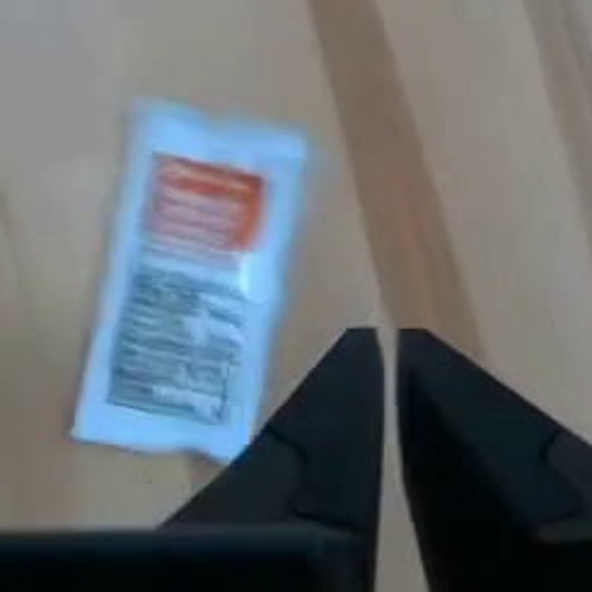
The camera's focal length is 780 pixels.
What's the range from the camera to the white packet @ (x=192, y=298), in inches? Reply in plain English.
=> The z-distance from the camera to the white packet @ (x=192, y=298) is 5.9in.
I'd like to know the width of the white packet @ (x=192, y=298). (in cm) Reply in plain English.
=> The width of the white packet @ (x=192, y=298) is 3.4cm.
